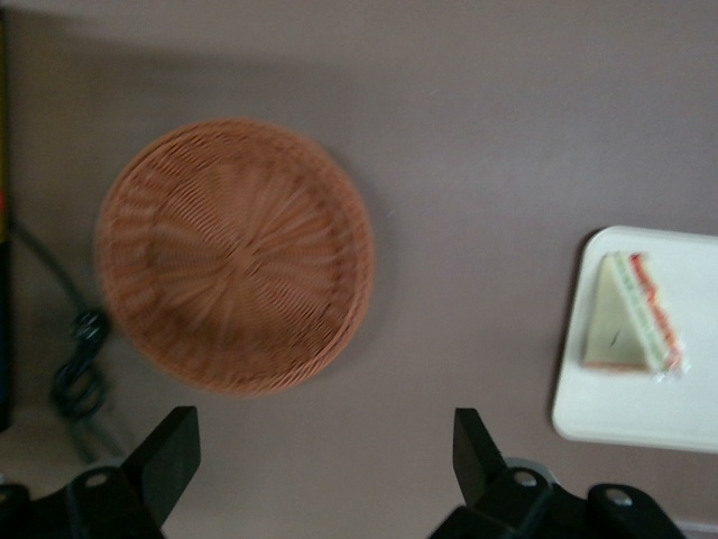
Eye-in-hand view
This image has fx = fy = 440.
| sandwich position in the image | [634, 318] |
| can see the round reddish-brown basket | yes |
